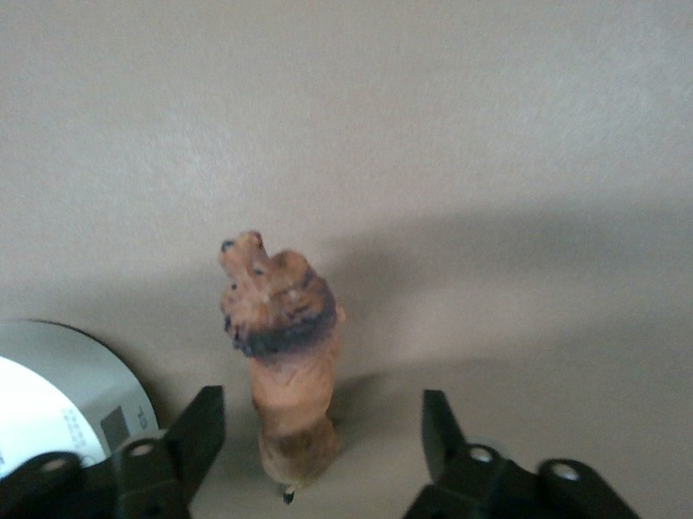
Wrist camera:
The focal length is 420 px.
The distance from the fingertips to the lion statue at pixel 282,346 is 58 millimetres.
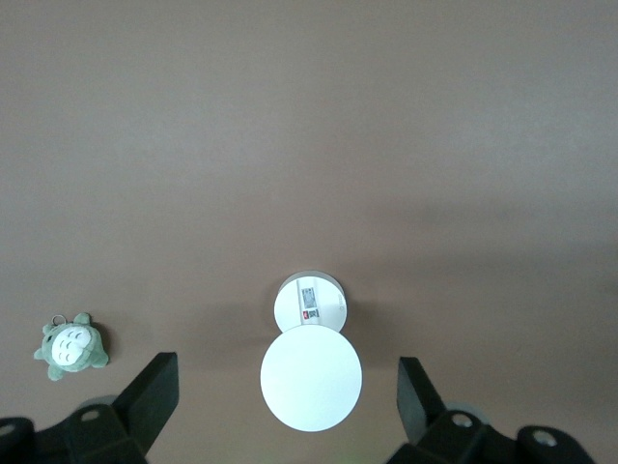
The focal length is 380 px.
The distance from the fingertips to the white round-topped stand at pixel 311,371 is 290 millimetres.
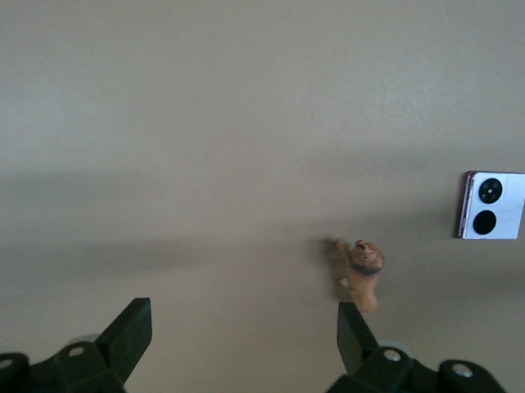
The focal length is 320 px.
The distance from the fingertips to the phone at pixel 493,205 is 375 millimetres.
